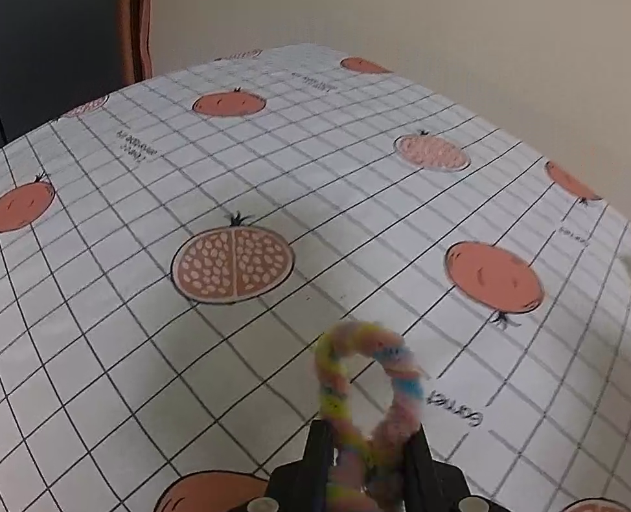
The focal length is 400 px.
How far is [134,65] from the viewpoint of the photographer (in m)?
1.17

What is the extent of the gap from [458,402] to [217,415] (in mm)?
118

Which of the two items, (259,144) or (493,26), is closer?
(259,144)

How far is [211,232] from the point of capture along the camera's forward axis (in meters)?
0.25

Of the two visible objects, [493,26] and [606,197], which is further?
[493,26]

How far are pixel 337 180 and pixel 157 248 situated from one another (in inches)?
5.46

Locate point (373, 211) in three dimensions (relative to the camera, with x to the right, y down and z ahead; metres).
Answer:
(0.039, -0.031, 0.274)

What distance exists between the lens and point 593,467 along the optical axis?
0.505 ft

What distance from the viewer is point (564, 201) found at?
32.8 centimetres

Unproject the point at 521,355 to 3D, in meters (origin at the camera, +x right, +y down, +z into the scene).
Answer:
(0.119, 0.054, 0.202)

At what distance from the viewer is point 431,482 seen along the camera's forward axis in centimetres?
7.2

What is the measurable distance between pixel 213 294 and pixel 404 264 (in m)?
0.12

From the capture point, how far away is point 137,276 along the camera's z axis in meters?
0.22

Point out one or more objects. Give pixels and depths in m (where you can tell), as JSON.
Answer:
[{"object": "pomegranate-print tablecloth", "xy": [103, 248], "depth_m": 0.231}, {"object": "fuzzy pastel rainbow ring", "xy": [363, 404]}]

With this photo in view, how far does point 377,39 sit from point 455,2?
0.14m

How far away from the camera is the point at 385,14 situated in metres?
0.51

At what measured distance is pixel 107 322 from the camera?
194 mm
